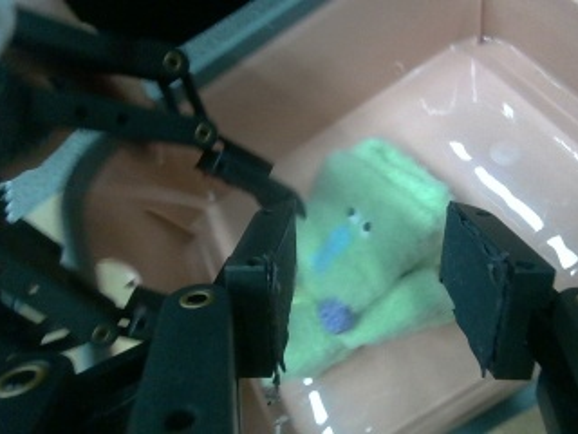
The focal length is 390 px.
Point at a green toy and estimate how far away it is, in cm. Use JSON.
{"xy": [371, 293], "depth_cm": 16.6}
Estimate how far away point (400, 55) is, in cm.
24.2
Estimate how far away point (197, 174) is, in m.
0.240
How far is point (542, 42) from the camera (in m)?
0.215
